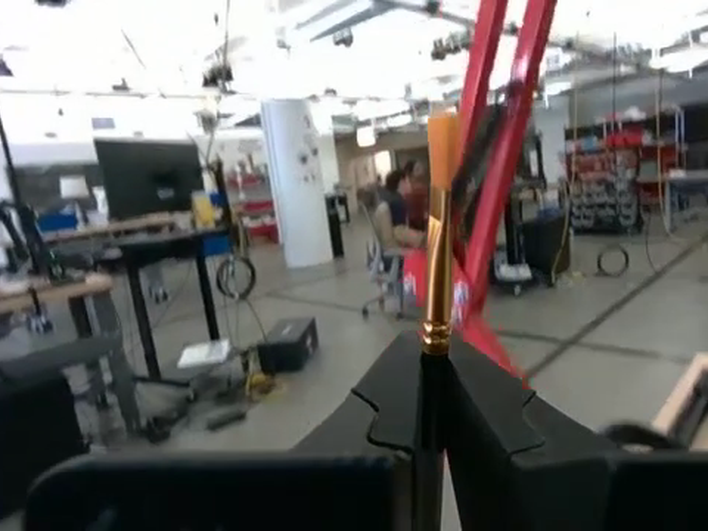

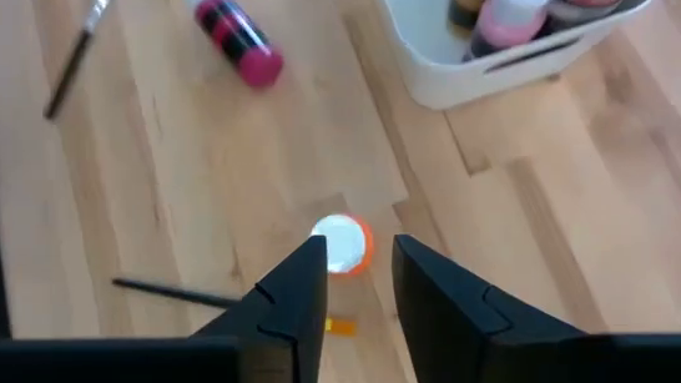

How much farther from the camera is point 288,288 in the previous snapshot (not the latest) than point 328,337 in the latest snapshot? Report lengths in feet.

16.1

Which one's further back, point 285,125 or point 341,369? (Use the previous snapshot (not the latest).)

point 285,125

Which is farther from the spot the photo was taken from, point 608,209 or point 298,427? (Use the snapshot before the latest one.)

point 608,209

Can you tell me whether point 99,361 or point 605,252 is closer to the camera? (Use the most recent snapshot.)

point 99,361

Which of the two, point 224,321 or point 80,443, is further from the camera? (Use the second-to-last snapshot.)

point 224,321

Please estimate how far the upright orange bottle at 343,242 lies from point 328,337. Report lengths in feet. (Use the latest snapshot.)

0.4

